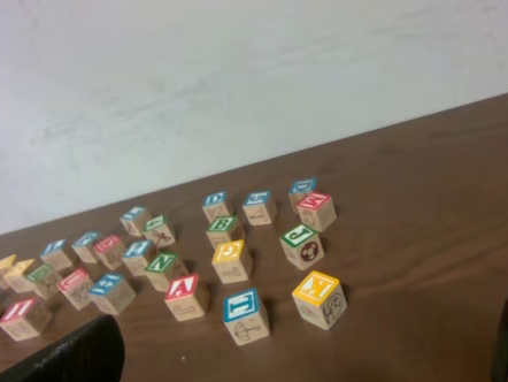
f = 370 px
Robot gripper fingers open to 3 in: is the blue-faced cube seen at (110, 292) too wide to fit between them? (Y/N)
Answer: N
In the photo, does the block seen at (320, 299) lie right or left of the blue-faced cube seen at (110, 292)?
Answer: Right
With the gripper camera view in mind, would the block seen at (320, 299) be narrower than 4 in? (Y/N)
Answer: Y
